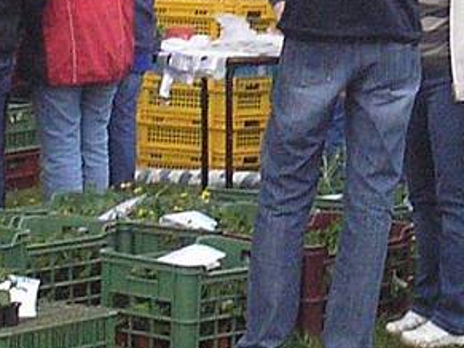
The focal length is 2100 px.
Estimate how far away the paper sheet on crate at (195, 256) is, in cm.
703.5
